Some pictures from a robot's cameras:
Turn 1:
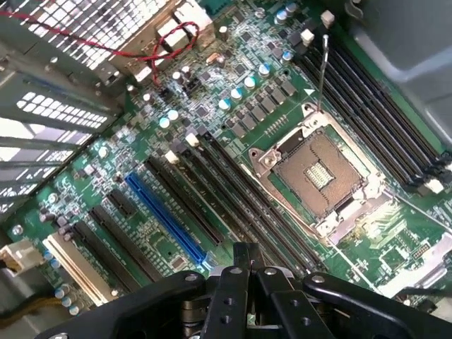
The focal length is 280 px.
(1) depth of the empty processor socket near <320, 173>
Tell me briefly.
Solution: 22.4 cm from the camera.
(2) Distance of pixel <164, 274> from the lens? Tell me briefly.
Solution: It's about 23.3 cm away.
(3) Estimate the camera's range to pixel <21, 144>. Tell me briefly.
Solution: 16.7 cm from the camera.
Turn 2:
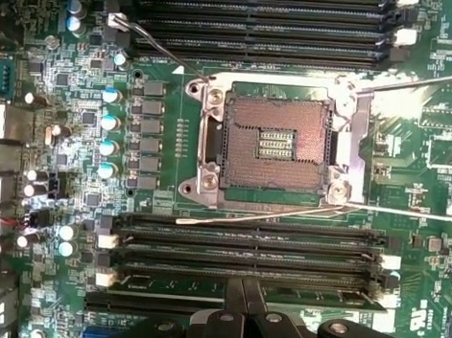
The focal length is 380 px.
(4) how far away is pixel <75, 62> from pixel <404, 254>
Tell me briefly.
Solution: Somewhere around 21.5 cm.
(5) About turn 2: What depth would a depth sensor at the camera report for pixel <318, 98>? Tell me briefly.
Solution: 21.2 cm, roughly.
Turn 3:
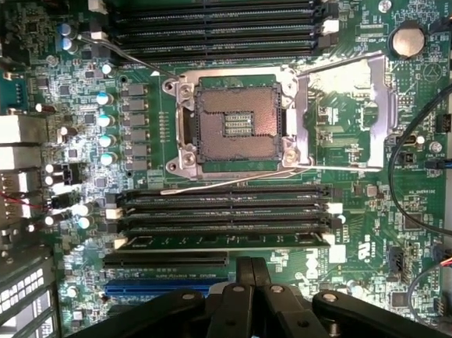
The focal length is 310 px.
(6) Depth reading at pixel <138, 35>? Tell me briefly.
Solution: Its depth is about 21.3 cm.
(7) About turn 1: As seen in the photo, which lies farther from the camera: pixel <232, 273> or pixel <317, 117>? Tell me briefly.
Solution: My answer is pixel <317, 117>.
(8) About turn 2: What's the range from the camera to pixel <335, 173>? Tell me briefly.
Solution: Close to 21.0 cm.
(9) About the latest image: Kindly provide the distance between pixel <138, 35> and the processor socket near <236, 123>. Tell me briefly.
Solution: I'd say 9.1 cm.
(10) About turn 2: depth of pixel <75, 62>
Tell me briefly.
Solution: Approximately 21.4 cm.
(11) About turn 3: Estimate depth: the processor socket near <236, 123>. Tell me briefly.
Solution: Maybe 21.3 cm.
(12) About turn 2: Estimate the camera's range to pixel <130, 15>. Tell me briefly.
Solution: The depth is 20.1 cm.
